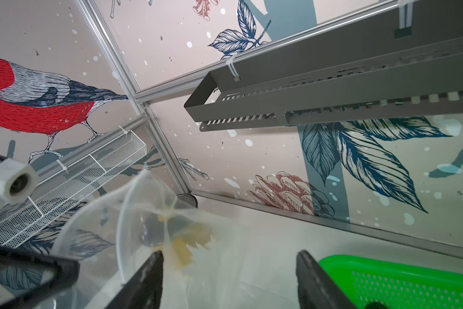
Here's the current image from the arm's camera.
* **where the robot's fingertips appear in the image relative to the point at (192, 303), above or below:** above
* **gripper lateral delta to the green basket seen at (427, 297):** right: 282mm
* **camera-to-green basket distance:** 288mm
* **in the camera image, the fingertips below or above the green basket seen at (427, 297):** above
